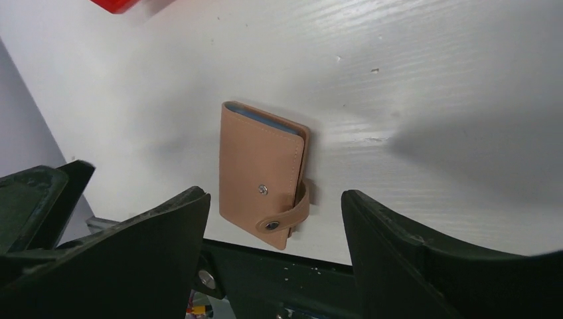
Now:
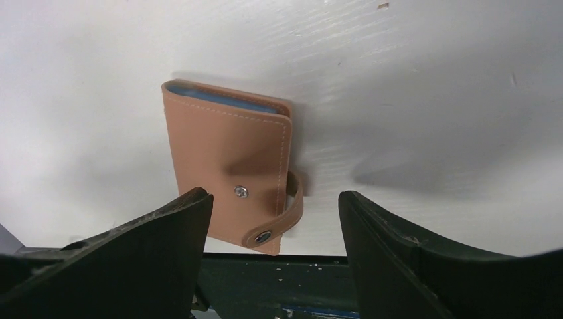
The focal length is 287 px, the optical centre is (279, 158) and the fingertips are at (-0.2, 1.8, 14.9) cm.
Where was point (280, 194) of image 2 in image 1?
[291, 195]
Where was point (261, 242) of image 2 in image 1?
[271, 230]
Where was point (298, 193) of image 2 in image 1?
[305, 197]
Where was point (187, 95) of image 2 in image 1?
[237, 112]
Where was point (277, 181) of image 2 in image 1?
[289, 185]
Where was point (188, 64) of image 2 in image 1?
[243, 91]
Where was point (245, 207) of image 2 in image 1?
[263, 201]
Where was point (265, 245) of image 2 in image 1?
[274, 235]
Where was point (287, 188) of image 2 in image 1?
[296, 192]
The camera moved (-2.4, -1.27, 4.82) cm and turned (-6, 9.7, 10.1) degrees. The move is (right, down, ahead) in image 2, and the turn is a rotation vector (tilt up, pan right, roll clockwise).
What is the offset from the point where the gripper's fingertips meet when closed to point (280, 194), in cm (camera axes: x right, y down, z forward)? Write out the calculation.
In image 1: (291, 195)
Lens distortion: small
Without the rotation = (291, 195) rotated by (6, -9.7, -10.1) degrees = (246, 167)
Parallax in x = 246 − 280 = -34 px
Pixels from centre = 246 − 279 = -33 px
Depth = (focal length × move right − pixels from centre × move ahead) ÷ parallax = (287 × (-2.4) − (-33) × 4.82) ÷ (-34) = (-688.8 − (-159.06)) ÷ (-34) = -529.74 ÷ (-34) = 15.6 cm
Right of the camera = (x − centre x) × depth ÷ focal length = (280 − 279) × 15.6 ÷ 287 = 0.1 cm
Down from the camera = (y − centre y) × depth ÷ focal length = (194 − 158) × 15.6 ÷ 287 = 2.0 cm
From the fingertips = (right, down, depth) − fingertips = (0.1, 2.0, 15.6) − (-0.2, 1.8, 14.9) = (0.3, 0.2, 0.7) cm
Is that point where the fingertips would close? yes
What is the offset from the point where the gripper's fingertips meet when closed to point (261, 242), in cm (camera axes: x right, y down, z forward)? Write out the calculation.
In image 1: (271, 230)
Lens distortion: small
Without the rotation = (271, 230) rotated by (6, -9.7, -10.1) degrees = (233, 204)
Parallax in y = 204 − 242 = -38 px
Pixels from centre = 204 − 158 = 46 px
Depth = (focal length × move down − pixels from centre × move ahead) ÷ parallax = (287 × (-1.27) − 46 × 4.82) ÷ (-38) = (-364.49 − 221.72) ÷ (-38) = -586.21 ÷ (-38) = 15.4 cm
Right of the camera = (x − centre x) × depth ÷ focal length = (261 − 279) × 15.4 ÷ 287 = -1.0 cm
Down from the camera = (y − centre y) × depth ÷ focal length = (242 − 158) × 15.4 ÷ 287 = 4.5 cm
From the fingertips = (right, down, depth) − fingertips = (-1.0, 4.5, 15.4) − (-0.2, 1.8, 14.9) = (-0.8, 2.7, 0.5) cm
Is that point where the fingertips would close? no
